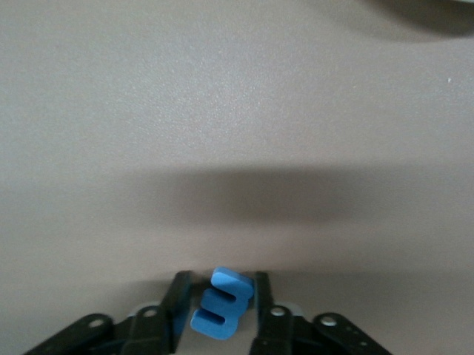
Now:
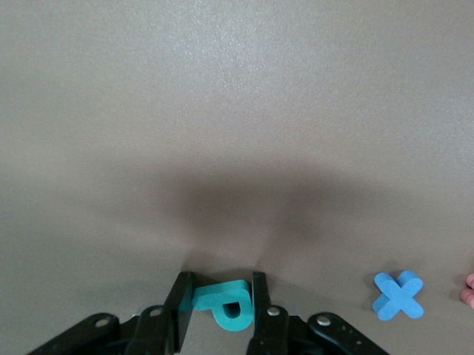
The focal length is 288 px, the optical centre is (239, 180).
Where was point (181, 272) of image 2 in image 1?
moved
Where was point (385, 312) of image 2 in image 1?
out of view
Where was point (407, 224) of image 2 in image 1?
out of view
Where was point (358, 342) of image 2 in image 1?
on the gripper
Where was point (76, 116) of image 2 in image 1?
out of view
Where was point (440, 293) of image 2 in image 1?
out of view
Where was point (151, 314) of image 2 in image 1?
on the gripper
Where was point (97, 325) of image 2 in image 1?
on the gripper
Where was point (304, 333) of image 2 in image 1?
on the gripper
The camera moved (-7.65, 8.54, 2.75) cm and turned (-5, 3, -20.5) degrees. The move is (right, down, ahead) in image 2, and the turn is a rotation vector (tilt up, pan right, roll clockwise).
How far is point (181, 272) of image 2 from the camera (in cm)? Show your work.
In image 1: it moved, so can't triangulate
Estimated depth ≈ 15.5 cm
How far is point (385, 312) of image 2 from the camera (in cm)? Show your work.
In image 1: out of view, so can't triangulate
Estimated depth ≈ 14.9 cm
